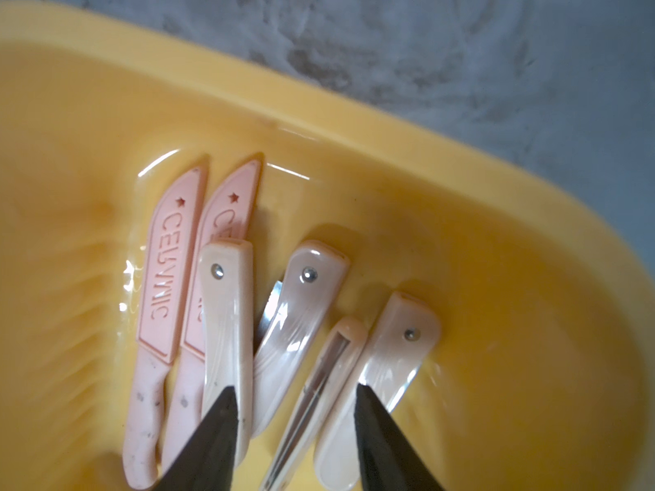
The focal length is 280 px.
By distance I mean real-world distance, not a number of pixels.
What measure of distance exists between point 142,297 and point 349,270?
0.091 meters

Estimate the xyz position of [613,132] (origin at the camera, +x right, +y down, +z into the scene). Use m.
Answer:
(0.089, -0.033, 0.097)

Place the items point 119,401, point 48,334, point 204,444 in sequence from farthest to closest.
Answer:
point 119,401, point 48,334, point 204,444

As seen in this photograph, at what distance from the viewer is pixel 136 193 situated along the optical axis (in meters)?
0.102

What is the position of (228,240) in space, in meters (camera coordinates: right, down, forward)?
(-0.038, -0.002, 0.100)

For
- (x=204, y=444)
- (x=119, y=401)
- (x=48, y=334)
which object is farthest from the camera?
(x=119, y=401)

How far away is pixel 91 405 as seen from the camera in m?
0.129

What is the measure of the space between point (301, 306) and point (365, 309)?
0.027 metres

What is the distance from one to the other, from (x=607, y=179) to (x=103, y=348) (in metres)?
0.212

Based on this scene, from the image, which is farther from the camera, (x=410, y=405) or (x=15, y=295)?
(x=410, y=405)

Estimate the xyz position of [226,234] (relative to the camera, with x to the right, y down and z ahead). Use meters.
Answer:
(-0.040, -0.004, 0.104)

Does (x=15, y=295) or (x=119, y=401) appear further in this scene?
(x=119, y=401)

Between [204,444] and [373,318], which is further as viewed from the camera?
[373,318]

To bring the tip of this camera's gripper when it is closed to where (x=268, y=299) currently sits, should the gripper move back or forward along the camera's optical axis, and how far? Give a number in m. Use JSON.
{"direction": "forward", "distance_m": 0.020}

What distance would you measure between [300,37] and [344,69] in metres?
0.018

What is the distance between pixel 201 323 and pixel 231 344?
0.068ft

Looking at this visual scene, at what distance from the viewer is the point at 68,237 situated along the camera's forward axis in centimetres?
8.9

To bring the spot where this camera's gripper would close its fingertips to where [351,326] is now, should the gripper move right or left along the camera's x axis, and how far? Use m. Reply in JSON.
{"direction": "right", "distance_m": 0.019}

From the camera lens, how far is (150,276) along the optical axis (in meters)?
0.112

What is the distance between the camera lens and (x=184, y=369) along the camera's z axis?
12.0 cm

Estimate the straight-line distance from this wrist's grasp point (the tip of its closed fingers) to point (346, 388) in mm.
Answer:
26

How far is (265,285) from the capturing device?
11.4 centimetres

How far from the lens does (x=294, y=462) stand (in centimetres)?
12.5

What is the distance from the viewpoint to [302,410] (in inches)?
4.70

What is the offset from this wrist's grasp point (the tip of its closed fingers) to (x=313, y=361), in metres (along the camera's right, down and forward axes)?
(0.003, -0.002, 0.027)

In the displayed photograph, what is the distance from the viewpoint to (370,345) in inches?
4.34

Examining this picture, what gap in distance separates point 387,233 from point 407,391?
2.51 inches
